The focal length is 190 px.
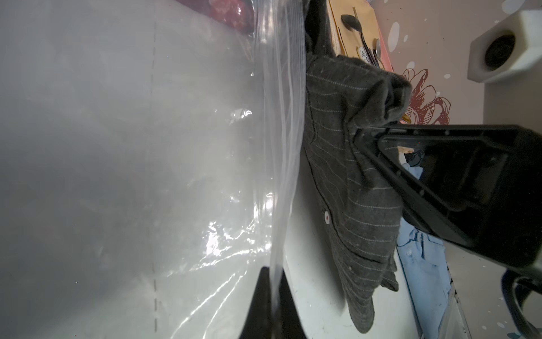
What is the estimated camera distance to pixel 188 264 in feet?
0.48

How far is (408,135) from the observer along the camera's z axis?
0.389 feet

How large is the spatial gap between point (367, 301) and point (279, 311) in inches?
5.99

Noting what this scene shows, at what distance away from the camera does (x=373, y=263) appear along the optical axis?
14.2cm

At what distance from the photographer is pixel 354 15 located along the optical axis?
456 mm

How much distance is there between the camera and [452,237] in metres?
0.10

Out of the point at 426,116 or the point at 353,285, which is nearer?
the point at 353,285

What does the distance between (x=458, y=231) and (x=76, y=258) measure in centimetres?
21.1

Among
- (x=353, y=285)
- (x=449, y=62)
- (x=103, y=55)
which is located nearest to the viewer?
(x=103, y=55)

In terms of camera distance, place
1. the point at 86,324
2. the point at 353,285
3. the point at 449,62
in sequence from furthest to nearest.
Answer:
the point at 449,62
the point at 353,285
the point at 86,324

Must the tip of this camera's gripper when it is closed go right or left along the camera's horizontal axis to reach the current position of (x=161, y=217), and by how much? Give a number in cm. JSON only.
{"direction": "left", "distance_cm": 8.0}

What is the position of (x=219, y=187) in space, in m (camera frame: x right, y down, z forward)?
(-0.045, 0.018, 0.171)

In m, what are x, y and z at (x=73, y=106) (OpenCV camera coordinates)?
(-0.128, -0.036, 0.123)

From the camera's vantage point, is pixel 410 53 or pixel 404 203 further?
pixel 410 53

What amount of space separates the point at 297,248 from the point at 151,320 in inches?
5.51

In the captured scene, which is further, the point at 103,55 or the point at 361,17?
the point at 361,17

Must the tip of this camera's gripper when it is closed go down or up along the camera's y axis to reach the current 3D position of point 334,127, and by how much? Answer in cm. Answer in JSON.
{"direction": "up", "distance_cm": 7.6}

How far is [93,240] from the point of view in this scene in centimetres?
11.7

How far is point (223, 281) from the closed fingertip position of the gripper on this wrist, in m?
0.08

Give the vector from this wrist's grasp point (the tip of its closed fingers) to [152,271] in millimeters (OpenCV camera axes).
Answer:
(-81, 18, 36)

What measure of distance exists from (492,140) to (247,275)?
7.37 inches

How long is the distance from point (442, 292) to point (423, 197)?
0.44 m

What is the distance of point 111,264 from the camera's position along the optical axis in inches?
4.70

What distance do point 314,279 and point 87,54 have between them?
0.28m

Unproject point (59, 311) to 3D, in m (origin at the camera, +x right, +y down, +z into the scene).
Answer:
(-0.115, 0.074, 0.103)

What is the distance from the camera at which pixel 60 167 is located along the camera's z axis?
11.4 cm

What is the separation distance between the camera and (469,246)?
0.10 m
